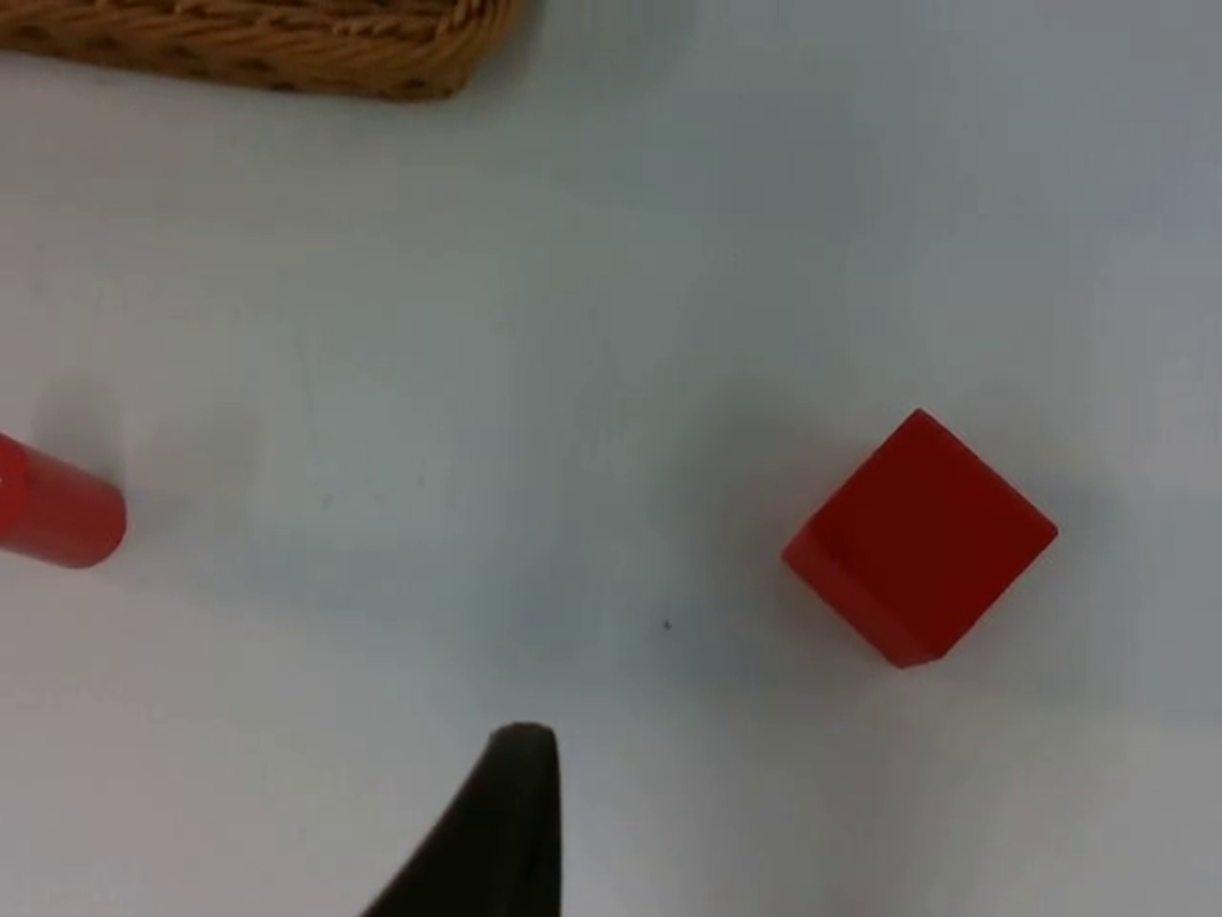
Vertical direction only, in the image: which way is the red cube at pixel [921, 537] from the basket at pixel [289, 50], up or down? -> down
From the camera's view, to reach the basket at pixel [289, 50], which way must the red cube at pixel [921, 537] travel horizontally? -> left
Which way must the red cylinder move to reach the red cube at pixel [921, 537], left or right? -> right
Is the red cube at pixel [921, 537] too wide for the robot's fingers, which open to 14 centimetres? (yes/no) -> no
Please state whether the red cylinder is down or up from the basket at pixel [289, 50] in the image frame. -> down
